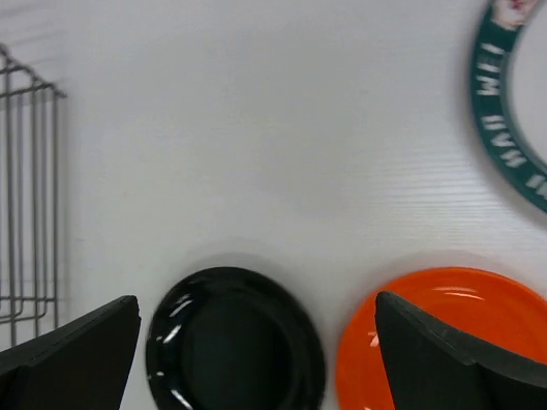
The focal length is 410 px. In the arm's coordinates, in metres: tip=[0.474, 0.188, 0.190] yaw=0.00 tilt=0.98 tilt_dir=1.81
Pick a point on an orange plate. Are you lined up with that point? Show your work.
Orange plate: pixel (488, 305)
Spot straight below the gripper: (338, 289)
Gap right in the image ~ 0.096 m
Gap up in the image ~ -0.011 m
Image right, in the arm's axes = (cos(yaw), sin(yaw)) = (cos(0.00), sin(0.00)) = (1.000, 0.000)
Image up, in the arm's axes = (-sin(yaw), cos(yaw)) = (0.000, 1.000)
Move = gap right * image right + gap up * image up = 0.096 * (1.000, 0.000) + (-0.011) * (0.000, 1.000) = (0.096, -0.011) m
New position = tip + move = (0.474, 0.188) + (0.096, -0.011) = (0.570, 0.177) m
Distance to move = sqrt(0.096**2 + (-0.011)**2) = 0.097 m
Lined up (within 0.02 m)? 0.097 >= 0.02, so no
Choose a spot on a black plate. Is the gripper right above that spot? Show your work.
Black plate: pixel (235, 357)
Spot straight below the gripper: (338, 289)
Gap right in the image ~ -0.080 m
Gap up in the image ~ -0.053 m
Image right, in the arm's axes = (cos(yaw), sin(yaw)) = (cos(0.00), sin(0.00)) = (1.000, 0.000)
Image up, in the arm's axes = (-sin(yaw), cos(yaw)) = (0.000, 1.000)
Move = gap right * image right + gap up * image up = -0.080 * (1.000, 0.000) + (-0.053) * (0.000, 1.000) = (-0.080, -0.053) m
New position = tip + move = (0.474, 0.188) + (-0.080, -0.053) = (0.394, 0.135) m
Distance to move = sqrt((-0.080)**2 + (-0.053)**2) = 0.096 m
Lined up (within 0.02 m)? 0.096 >= 0.02, so no
